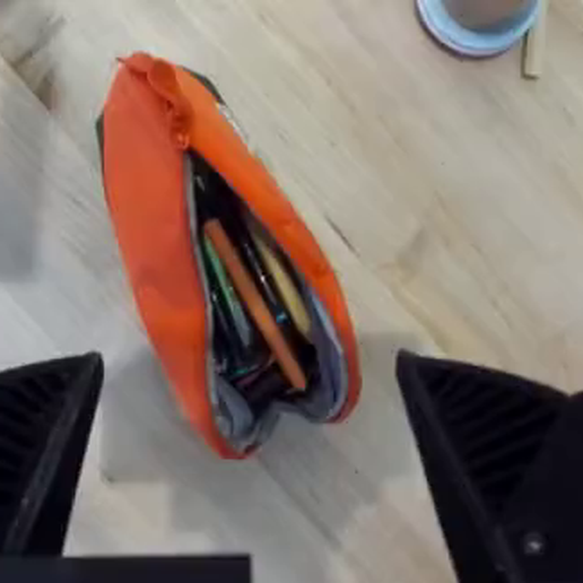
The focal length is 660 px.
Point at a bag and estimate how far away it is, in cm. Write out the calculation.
Location: (171, 269)
Endpoints: (130, 55), (288, 409)
Size in pixels = √((288 - 130)² + (409 - 55)²) = 388 px
Physical size ≈ 21.3 cm
Distance = focal length × physical size / size in pixels = 660 × 21.3 / 388 = 36.2 cm
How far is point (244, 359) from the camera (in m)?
0.382
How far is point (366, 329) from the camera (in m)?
0.420
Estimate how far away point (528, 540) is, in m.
0.110
